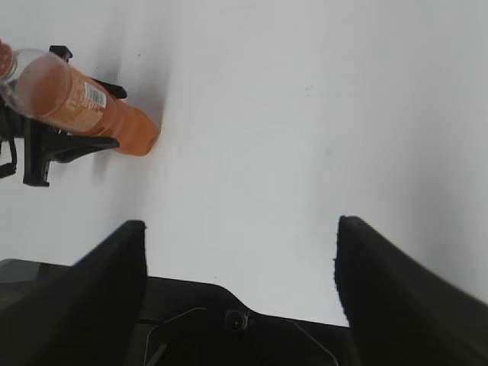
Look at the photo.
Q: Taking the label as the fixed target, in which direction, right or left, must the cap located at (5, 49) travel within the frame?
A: right
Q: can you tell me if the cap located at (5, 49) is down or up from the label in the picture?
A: up
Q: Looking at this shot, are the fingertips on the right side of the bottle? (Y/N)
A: Y
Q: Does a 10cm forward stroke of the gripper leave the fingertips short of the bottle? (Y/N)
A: Y
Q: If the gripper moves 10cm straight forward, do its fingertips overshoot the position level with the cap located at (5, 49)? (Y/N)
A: N
